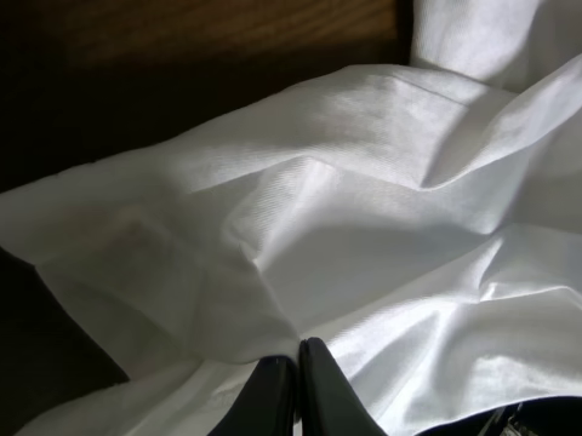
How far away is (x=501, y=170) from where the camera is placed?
0.505 ft

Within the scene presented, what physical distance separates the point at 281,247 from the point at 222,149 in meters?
0.039

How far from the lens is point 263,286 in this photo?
0.114 m

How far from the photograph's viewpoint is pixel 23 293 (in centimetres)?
8.4

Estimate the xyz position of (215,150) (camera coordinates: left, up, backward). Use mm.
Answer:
(18, 16, -93)

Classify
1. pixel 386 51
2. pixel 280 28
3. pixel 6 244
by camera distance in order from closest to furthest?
1. pixel 6 244
2. pixel 280 28
3. pixel 386 51

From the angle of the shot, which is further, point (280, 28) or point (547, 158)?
point (547, 158)

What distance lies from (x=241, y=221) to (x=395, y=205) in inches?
2.29

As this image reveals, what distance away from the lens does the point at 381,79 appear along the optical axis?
0.369 ft

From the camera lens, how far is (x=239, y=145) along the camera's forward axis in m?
0.096

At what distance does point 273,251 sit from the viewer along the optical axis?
0.387 feet

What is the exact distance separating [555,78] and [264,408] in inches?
5.49

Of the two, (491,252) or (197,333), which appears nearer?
(197,333)

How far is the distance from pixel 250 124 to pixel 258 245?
0.034 meters

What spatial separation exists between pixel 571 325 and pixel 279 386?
17.0 centimetres

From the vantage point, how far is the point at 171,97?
0.088 m

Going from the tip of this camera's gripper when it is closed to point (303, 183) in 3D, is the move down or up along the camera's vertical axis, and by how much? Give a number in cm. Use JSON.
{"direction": "up", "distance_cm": 4.4}

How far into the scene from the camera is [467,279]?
0.527 feet

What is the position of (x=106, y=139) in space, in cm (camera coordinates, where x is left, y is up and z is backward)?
(3.9, 1.6, -8.3)

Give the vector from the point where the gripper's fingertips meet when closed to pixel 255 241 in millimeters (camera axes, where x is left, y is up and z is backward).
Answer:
(11, 27, -16)

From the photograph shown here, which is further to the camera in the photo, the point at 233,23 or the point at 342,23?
the point at 342,23

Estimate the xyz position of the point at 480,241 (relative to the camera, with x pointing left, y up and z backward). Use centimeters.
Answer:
(-8.0, -1.0, -16.5)

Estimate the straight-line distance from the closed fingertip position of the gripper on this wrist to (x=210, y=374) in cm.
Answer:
3.0

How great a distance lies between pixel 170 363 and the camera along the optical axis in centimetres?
11.0

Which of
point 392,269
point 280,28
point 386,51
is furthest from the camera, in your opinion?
point 392,269

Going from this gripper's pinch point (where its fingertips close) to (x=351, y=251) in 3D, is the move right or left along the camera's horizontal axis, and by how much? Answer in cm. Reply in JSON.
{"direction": "right", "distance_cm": 2.0}

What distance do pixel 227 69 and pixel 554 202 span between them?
149 millimetres
